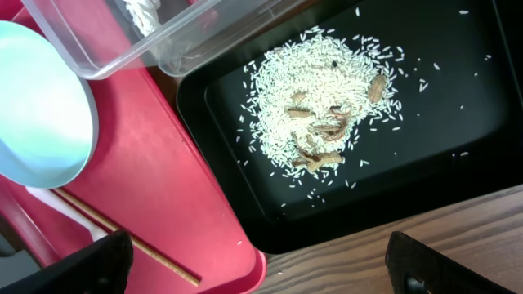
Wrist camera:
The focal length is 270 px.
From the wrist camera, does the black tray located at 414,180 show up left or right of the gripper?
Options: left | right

right

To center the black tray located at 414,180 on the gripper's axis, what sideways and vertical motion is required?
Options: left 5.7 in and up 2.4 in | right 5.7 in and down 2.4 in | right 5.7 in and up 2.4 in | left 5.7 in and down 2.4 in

right 5.7 in and down 2.4 in

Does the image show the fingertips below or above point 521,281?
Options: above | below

above

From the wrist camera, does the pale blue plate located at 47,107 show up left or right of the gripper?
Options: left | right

left

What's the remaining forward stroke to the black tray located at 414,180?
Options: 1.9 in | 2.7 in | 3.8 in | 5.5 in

5.5 in

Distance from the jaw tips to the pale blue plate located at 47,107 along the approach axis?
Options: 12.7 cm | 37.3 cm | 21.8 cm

21.8 cm

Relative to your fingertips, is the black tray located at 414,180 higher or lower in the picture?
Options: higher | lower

higher

